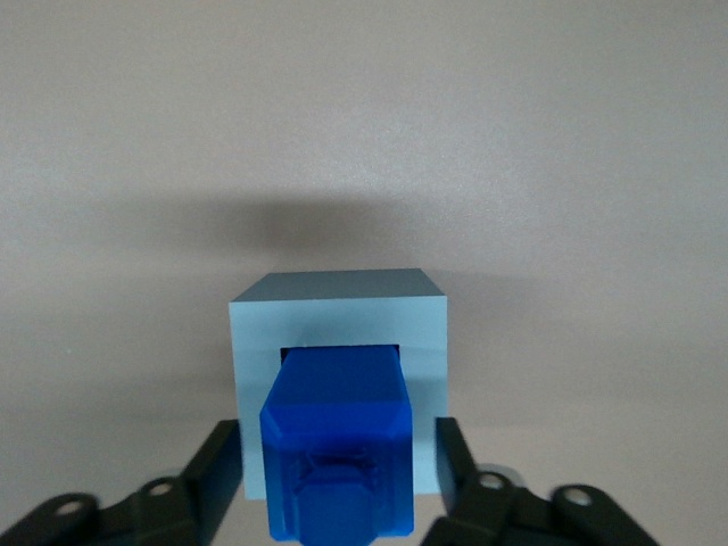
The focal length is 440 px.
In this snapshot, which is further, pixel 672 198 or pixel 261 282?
pixel 672 198

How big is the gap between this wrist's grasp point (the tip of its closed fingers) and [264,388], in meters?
0.050

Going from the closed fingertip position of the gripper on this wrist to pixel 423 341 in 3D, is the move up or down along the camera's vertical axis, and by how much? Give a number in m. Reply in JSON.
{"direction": "up", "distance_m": 0.025}

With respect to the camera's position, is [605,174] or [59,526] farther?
[605,174]

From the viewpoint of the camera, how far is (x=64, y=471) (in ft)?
0.890

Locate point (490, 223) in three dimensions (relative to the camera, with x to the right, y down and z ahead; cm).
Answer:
(7.2, -3.0, 25.8)

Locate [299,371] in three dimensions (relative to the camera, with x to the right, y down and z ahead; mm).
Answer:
(-25, 35, 159)

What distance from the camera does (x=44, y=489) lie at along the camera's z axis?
0.894 feet

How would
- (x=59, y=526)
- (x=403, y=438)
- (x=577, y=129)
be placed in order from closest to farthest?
(x=59, y=526) < (x=403, y=438) < (x=577, y=129)

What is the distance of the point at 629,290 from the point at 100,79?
332mm

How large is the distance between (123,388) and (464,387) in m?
0.209

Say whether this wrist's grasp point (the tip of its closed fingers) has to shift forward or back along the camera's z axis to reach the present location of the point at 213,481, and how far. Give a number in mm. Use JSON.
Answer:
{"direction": "back", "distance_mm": 37}

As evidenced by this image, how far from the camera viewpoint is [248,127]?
248 millimetres

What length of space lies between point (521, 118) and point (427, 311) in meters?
0.141

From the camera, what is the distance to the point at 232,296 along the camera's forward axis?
260 millimetres

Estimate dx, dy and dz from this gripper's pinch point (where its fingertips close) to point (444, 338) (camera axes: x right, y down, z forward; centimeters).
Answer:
(4.1, -2.6, 3.1)

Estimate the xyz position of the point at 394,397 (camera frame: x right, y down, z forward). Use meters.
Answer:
(0.008, 0.039, 0.137)

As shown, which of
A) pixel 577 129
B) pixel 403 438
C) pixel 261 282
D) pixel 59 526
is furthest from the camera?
pixel 577 129

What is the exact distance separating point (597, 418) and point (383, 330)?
180 mm

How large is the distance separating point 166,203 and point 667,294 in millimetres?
305

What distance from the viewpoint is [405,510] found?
134mm

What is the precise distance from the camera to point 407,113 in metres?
0.249

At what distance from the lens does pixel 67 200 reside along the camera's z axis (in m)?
0.250

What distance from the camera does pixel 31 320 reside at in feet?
0.849

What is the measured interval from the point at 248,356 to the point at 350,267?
9.2 cm

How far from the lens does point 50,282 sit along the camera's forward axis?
256mm

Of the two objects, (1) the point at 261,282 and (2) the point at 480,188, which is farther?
(2) the point at 480,188
